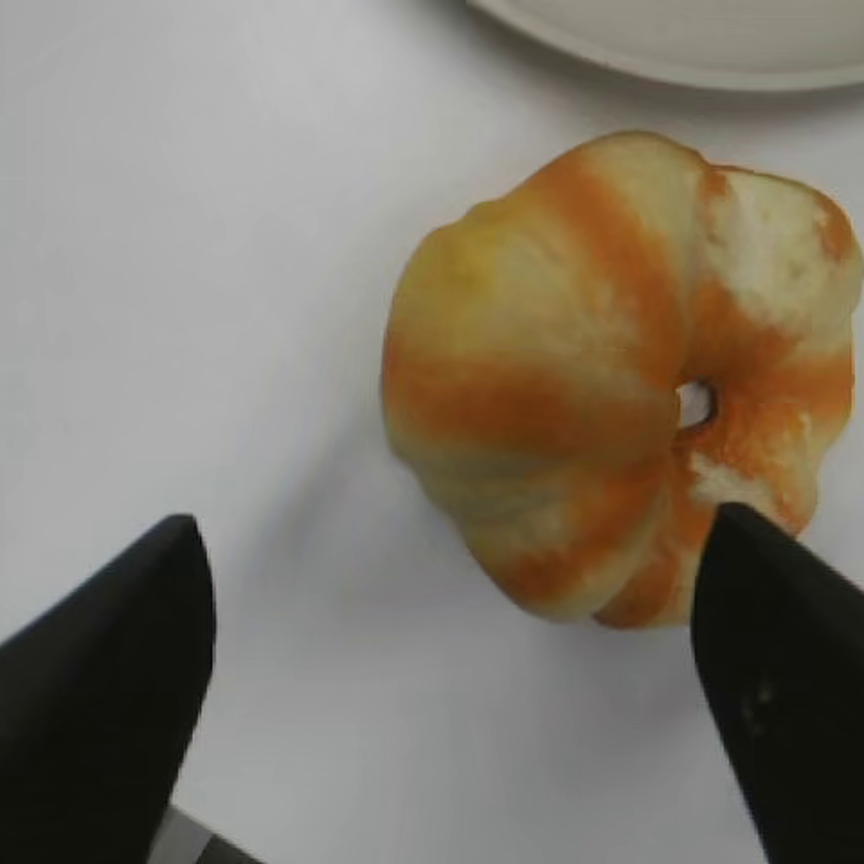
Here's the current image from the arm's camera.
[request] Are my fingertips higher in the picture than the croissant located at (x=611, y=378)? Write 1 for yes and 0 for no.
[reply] 0
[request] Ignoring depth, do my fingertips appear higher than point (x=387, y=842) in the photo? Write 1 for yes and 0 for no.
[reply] 1
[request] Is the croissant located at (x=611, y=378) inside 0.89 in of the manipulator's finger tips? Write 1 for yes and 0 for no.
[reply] 0
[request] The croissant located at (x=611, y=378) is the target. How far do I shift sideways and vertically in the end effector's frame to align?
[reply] 0.9 in right; 0.8 in up
